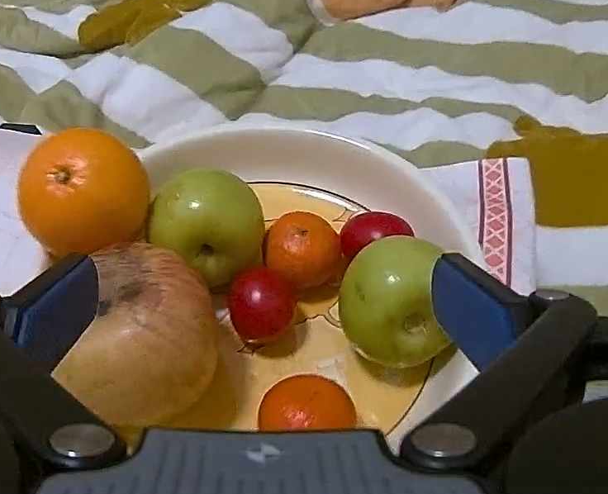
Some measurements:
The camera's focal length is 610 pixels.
(1) Give the depth of the plate @ (426, 186) relative to the camera. (Unit: cm) Format: JSON
Solution: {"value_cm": 29.0}
(2) distance from camera to point (539, 149)? (Unit: cm) Format: JSON
Solution: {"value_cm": 50.1}
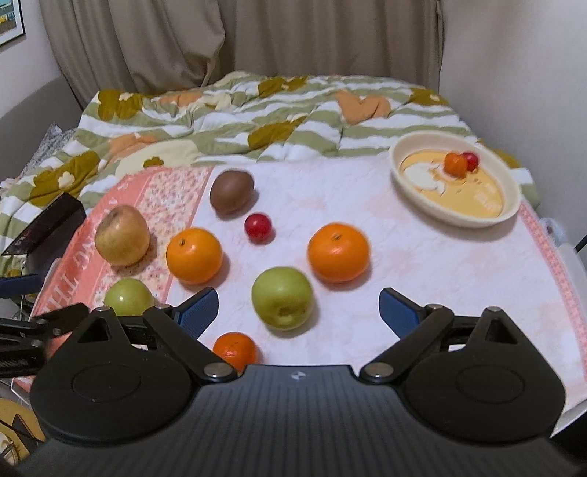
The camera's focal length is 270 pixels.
(3) Give the depth of the cream bowl @ (455, 220) relative to the camera. (Unit: cm) Format: JSON
Solution: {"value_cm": 27.1}
(4) distance from camera to the kiwi @ (232, 191)? (Unit: cm) Format: JSON
Solution: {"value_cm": 31.9}
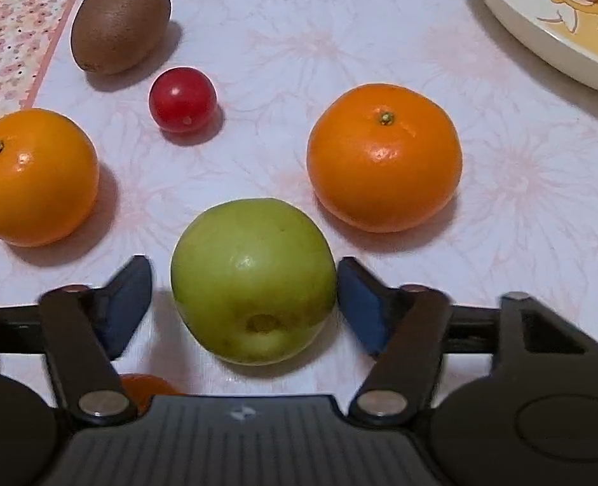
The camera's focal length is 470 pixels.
(5) Give the depth of the cherry tomato @ (183, 98) relative to the camera. (Unit: cm) Format: JSON
Solution: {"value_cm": 19.5}
(6) distance from camera to point (553, 83)? (Unit: cm) Format: JSON
Solution: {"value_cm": 22.6}
